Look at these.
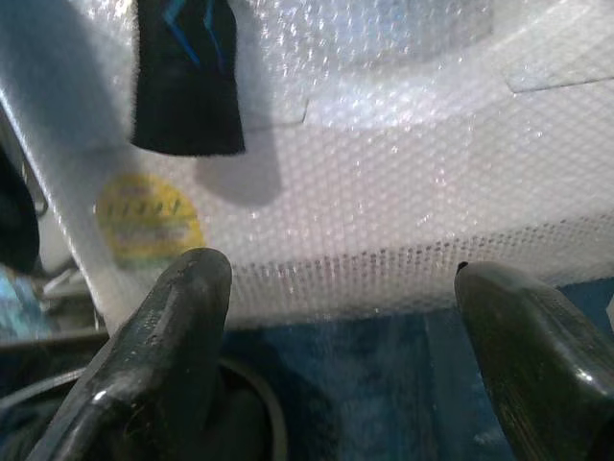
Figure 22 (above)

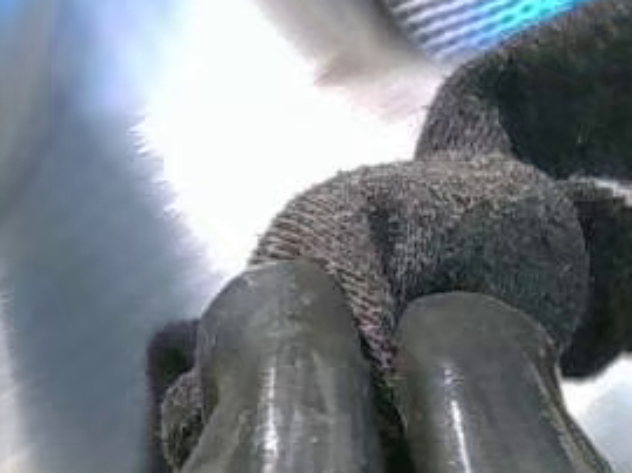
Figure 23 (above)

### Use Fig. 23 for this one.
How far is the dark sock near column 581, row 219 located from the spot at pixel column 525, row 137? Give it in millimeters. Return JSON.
{"value_mm": 17}

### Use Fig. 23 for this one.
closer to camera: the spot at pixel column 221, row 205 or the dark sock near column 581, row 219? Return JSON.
{"value": "dark sock near column 581, row 219"}

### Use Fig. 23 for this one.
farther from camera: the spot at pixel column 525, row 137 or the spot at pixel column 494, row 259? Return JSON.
{"value": "spot at pixel column 525, row 137"}

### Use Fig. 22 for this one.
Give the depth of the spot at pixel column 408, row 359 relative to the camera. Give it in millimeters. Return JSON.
{"value_mm": 351}

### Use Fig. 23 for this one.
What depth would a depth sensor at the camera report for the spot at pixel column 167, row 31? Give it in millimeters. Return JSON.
{"value_mm": 284}

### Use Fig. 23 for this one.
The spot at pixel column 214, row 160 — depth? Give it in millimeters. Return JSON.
{"value_mm": 275}

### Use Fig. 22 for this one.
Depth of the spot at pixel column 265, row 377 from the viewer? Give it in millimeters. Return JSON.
{"value_mm": 356}

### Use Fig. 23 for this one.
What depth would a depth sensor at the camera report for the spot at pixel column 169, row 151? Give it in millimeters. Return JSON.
{"value_mm": 273}

